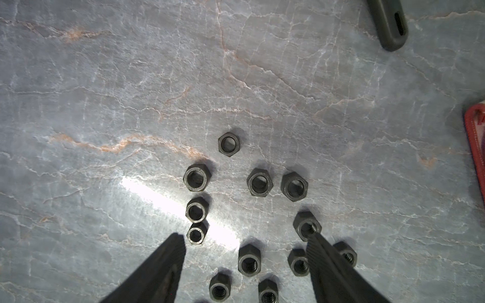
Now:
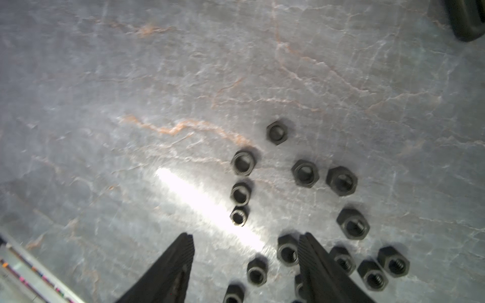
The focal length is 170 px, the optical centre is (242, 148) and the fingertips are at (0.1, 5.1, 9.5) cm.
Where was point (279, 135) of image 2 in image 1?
[232, 146]
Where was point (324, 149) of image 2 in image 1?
[277, 156]
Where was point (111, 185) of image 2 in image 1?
[44, 217]
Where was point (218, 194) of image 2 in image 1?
[172, 213]
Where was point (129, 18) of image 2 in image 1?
[50, 19]
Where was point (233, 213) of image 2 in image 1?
[191, 231]
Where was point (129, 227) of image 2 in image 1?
[72, 261]
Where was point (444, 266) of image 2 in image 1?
[385, 251]
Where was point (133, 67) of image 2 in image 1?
[60, 77]
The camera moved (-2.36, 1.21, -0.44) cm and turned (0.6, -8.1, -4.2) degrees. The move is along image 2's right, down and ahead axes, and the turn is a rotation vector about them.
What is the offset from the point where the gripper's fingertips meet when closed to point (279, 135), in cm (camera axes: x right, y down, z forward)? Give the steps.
In image 1: (232, 146)
Lens distortion: small
With the camera's turn undone = (232, 146) rotated by (-0.6, 8.1, 4.2) degrees = (256, 148)
Parallax in x = 256 − 279 = -23 px
Pixels from centre = 256 − 242 = 14 px
Depth = (focal length × move right − pixels from centre × move ahead) / parallax = (170 × (-2.36) − 14 × (-0.44)) / (-23) = (-401.2 − (-6.16)) / (-23) = -395.04 / (-23) = 17.2 cm
Right of the camera = (x − centre x) × depth / focal length = (279 − 242) × 17.2 / 170 = 3.7 cm
Down from the camera = (y − centre y) × depth / focal length = (135 − 148) × 17.2 / 170 = -1.3 cm
Offset = (right, down, depth) − fingertips = (3.7, -1.3, 17.2) − (0.1, 5.1, 9.5) = (3.6, -6.4, 7.7) cm
Would closing now pinch that exact spot? no
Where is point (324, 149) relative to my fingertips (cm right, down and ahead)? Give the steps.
In image 1: (277, 156)
Lens distortion: small
With the camera's turn undone = (277, 156) rotated by (-0.6, 8.1, 4.2) degrees = (302, 162)
Parallax in x = 302 − 324 = -22 px
Pixels from centre = 302 − 242 = 60 px
Depth = (focal length × move right − pixels from centre × move ahead) / parallax = (170 × (-2.36) − 60 × (-0.44)) / (-22) = (-401.2 − (-26.4)) / (-22) = -374.8 / (-22) = 17.0 cm
Right of the camera = (x − centre x) × depth / focal length = (324 − 242) × 17.0 / 170 = 8.2 cm
Down from the camera = (y − centre y) × depth / focal length = (149 − 148) × 17.0 / 170 = 0.1 cm
Offset = (right, down, depth) − fingertips = (8.2, 0.1, 17.0) − (0.1, 5.1, 9.5) = (8.1, -5.0, 7.5) cm
Would closing now pinch that exact spot? no
